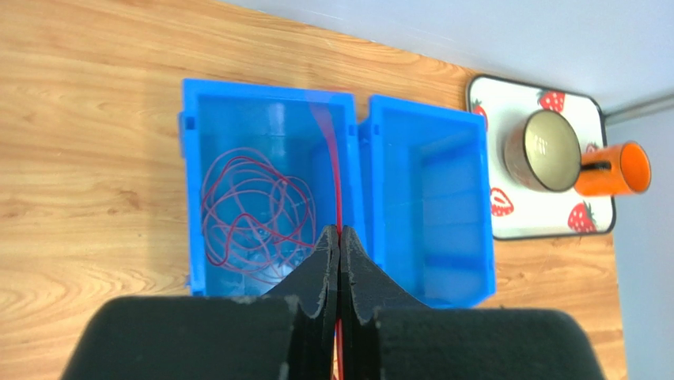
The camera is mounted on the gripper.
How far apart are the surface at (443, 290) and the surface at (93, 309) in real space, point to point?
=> 38.0 cm
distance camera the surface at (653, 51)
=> 50.7 cm
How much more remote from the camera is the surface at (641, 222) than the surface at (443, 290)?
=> 24.1 cm
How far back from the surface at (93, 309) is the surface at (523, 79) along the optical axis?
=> 27.9 cm
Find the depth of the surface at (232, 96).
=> 28.4 cm
